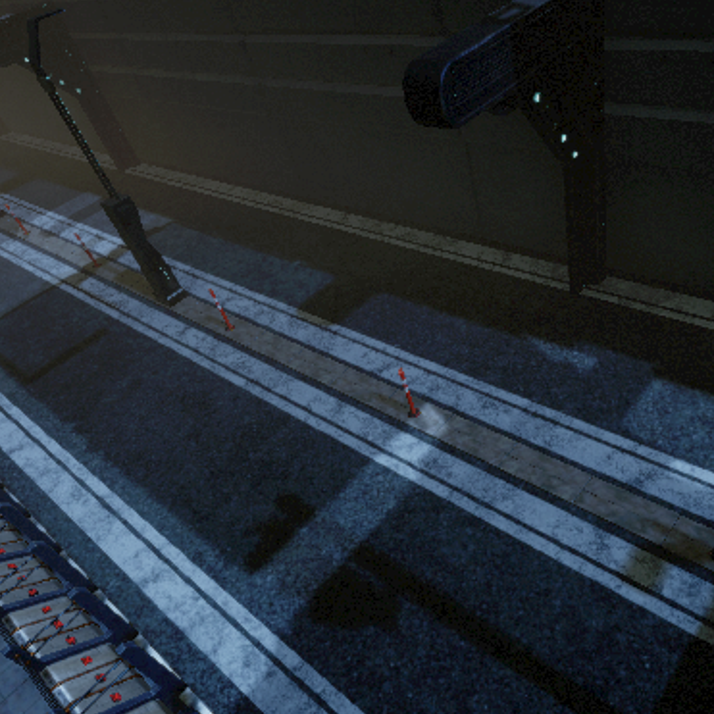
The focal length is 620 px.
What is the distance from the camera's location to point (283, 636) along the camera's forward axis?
7711 mm

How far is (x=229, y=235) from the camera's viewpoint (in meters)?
17.2

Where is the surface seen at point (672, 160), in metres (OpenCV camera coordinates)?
(4.86, -3.00, 9.18)

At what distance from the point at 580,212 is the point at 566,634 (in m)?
6.95

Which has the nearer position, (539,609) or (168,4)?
(539,609)

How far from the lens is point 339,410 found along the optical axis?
10.7 metres

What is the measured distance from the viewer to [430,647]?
6.98 m

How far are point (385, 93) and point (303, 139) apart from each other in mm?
3784

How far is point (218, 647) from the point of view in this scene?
7.88 m

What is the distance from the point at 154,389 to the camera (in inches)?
500

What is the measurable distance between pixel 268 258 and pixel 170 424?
546cm

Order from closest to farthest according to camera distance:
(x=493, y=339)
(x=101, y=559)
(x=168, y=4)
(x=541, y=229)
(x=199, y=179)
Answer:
(x=101, y=559) → (x=493, y=339) → (x=541, y=229) → (x=168, y=4) → (x=199, y=179)

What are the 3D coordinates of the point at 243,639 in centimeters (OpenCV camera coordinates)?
(-143, 364, 785)

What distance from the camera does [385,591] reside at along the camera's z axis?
7.73m

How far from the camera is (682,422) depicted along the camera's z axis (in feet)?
27.3

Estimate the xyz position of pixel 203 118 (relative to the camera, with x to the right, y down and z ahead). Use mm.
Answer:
(-4215, -6678, 19032)

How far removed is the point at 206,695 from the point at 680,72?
1028 cm

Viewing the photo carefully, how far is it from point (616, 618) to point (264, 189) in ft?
51.5

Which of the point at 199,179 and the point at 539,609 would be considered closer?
the point at 539,609

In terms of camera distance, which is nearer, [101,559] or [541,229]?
[101,559]

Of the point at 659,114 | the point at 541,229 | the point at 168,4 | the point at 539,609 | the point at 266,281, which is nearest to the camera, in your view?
the point at 539,609

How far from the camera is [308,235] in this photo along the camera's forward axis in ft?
52.5

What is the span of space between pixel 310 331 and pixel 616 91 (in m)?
6.92
